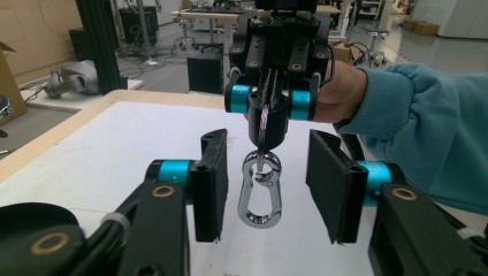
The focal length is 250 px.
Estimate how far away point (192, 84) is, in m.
2.234
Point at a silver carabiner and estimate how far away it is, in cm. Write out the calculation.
Position in the image: (266, 179)
Edges: (242, 189), (280, 189)
Apparent size = 280 − 242 = 38 px
True size ≈ 2.0 cm
Depth = focal length × true size ÷ apparent size = 250 × 2.0 ÷ 38 = 13.2 cm
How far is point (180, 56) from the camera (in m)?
3.372
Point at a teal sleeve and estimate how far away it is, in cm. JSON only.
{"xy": [419, 123], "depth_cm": 25.4}
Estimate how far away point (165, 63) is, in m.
3.114
